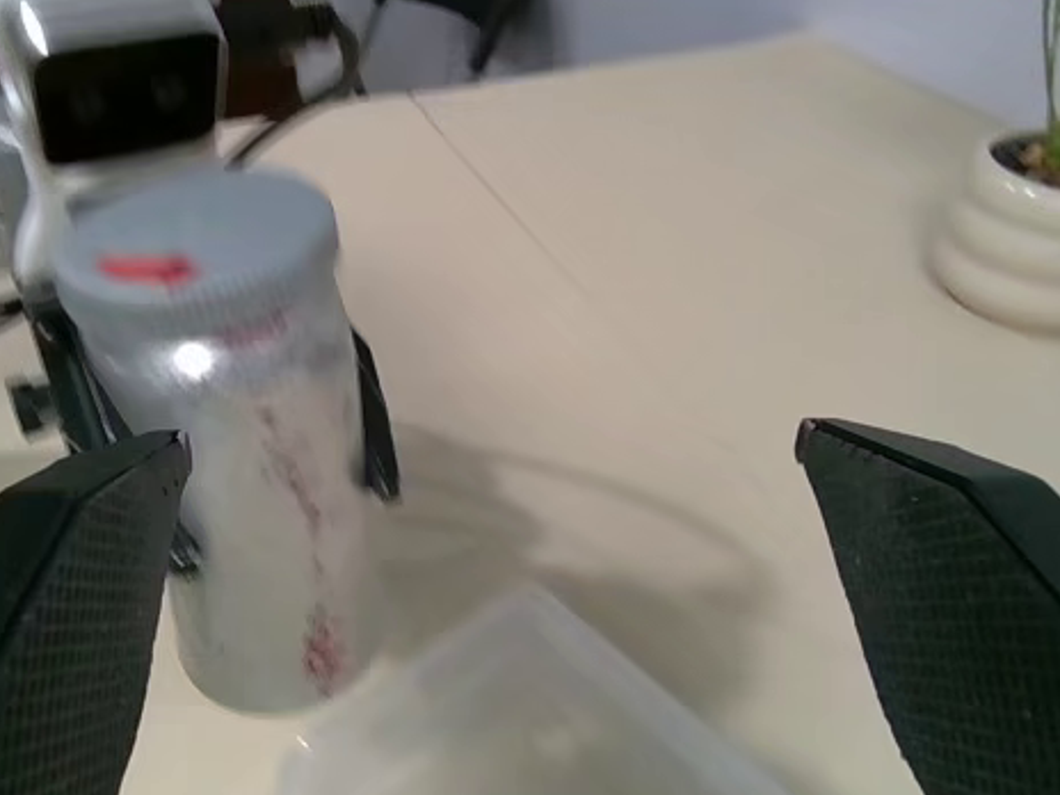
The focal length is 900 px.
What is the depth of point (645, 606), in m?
0.324
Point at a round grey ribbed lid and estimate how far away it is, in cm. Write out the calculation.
Position in the image: (206, 250)
Endpoints: (57, 292), (331, 211)
Size in the image = √((331 - 57)² + (292 - 211)²) = 286 px
Actual size ≈ 5.2 cm
Distance from the camera = focal length × actual size / size in the image = 900 × 5.2 / 286 = 16.4 cm
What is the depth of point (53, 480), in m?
0.081
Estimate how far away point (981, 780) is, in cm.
7.1
